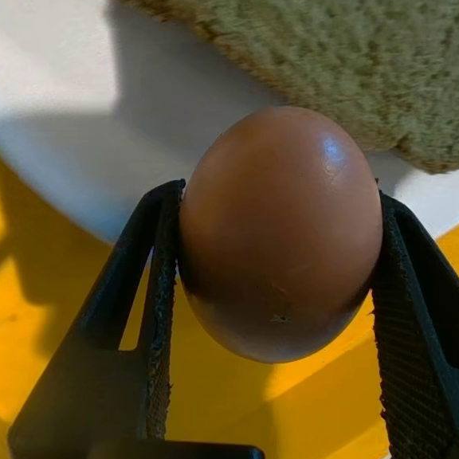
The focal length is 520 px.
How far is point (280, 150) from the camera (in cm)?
9.5
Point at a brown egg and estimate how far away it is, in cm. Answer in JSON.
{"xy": [280, 207], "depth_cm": 9.3}
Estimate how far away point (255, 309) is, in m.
0.10
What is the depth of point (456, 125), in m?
0.14
